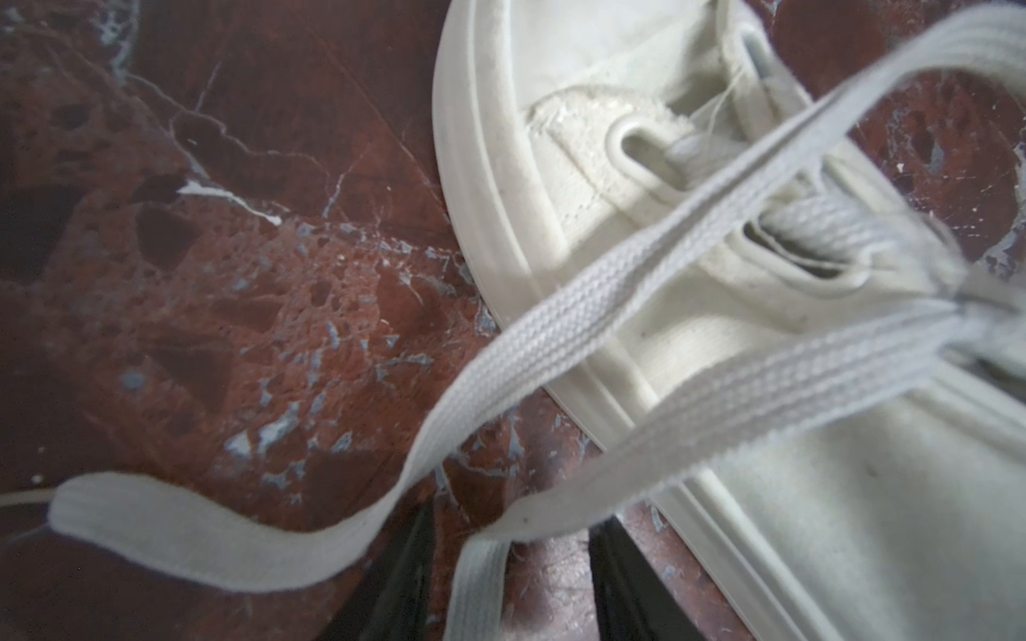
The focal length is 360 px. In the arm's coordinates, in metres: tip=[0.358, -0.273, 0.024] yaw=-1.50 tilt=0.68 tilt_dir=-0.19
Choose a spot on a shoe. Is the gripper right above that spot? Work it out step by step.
Shoe: pixel (689, 243)
Spot straight below the gripper: (508, 527)
Offset right in the image ~ 0.027 m
Offset up in the image ~ 0.058 m
Image right, in the arm's axes = (cos(yaw), sin(yaw)) = (cos(-1.50), sin(-1.50)) = (0.071, -0.997)
Image up, in the arm's axes = (-sin(yaw), cos(yaw)) = (0.997, 0.071)
Move = offset right * image right + offset up * image up = 0.027 * (0.071, -0.997) + 0.058 * (0.997, 0.071) = (0.060, -0.023) m
Target = tip + move = (0.358, -0.273) + (0.060, -0.023) = (0.418, -0.296) m
Distance to move = sqrt(0.060**2 + (-0.023)**2) = 0.064 m
Lined up (within 0.02 m)? 0.064 >= 0.02, so no
